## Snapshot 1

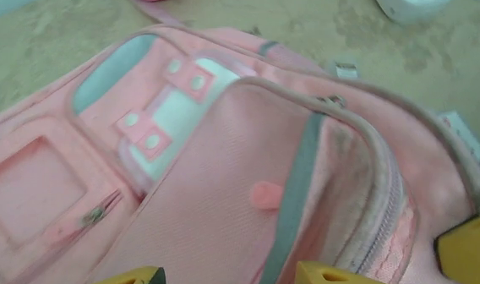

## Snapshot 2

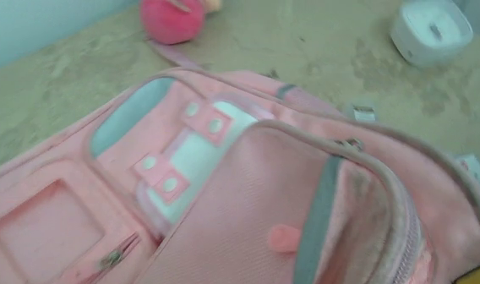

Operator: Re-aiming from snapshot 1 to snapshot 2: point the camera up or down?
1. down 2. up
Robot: 2
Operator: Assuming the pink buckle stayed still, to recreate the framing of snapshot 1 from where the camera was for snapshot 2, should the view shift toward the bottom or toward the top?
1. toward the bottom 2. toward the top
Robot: 1
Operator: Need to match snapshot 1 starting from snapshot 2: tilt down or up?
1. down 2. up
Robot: 1
